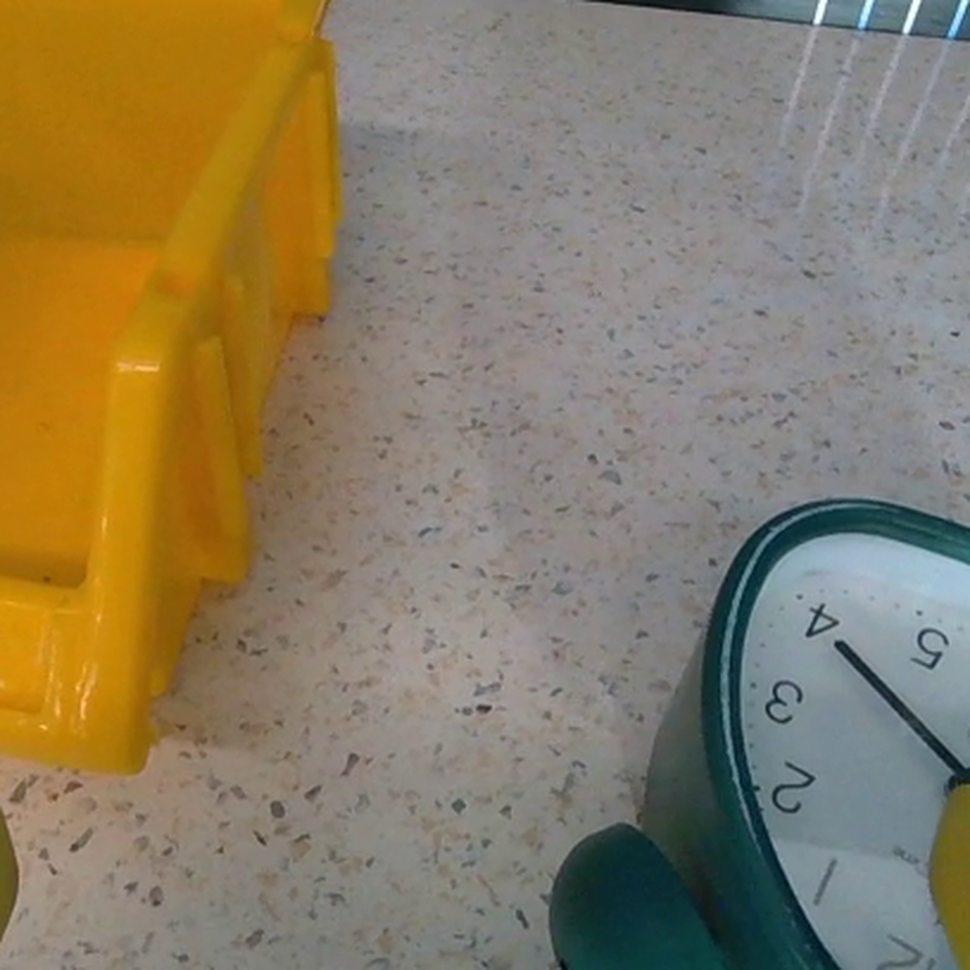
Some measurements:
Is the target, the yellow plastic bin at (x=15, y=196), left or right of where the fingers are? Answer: left
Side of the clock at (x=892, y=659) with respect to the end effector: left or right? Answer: right
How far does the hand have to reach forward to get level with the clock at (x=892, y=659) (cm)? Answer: 4.5 cm
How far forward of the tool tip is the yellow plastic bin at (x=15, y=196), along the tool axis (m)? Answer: 0.207 m
